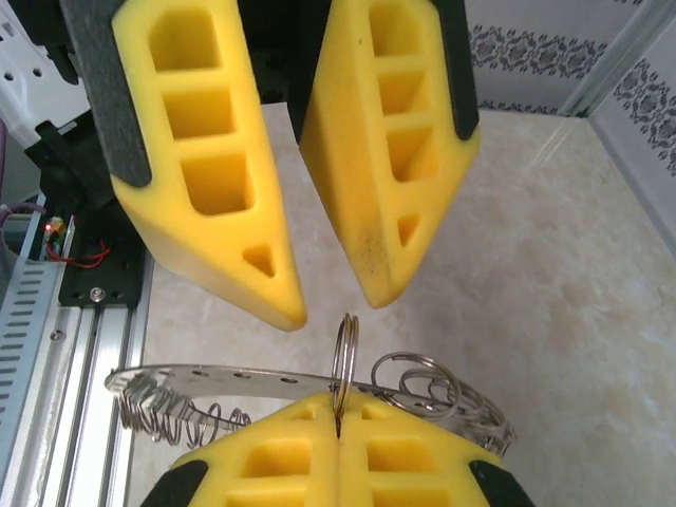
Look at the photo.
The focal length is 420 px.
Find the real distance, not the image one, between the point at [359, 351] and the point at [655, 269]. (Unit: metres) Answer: 0.456
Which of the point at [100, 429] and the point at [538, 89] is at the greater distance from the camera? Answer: point at [538, 89]
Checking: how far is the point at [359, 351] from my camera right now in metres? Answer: 0.429
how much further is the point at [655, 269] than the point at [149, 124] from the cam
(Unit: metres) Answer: 0.511
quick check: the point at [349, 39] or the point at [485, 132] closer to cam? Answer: point at [349, 39]
